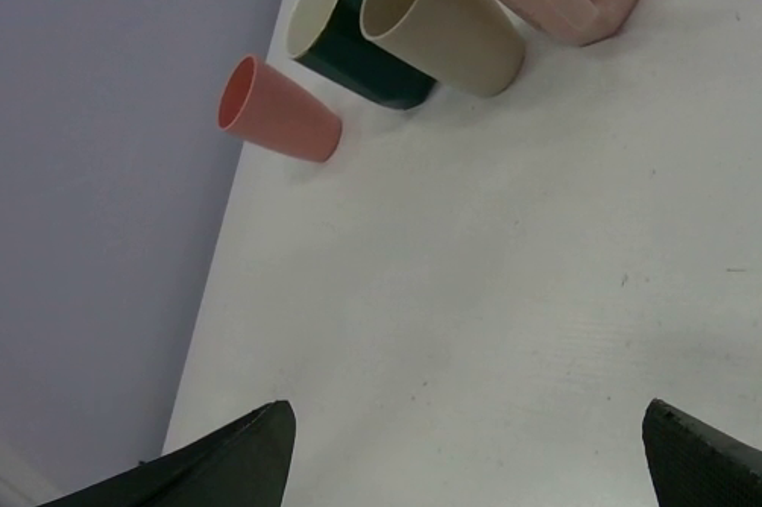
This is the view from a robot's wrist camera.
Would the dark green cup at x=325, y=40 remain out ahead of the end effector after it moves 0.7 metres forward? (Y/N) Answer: N
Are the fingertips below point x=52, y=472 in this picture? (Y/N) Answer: N.
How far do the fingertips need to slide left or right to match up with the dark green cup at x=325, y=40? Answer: From here, 4.3 inches left.
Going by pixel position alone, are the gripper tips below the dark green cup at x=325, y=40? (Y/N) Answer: Y.
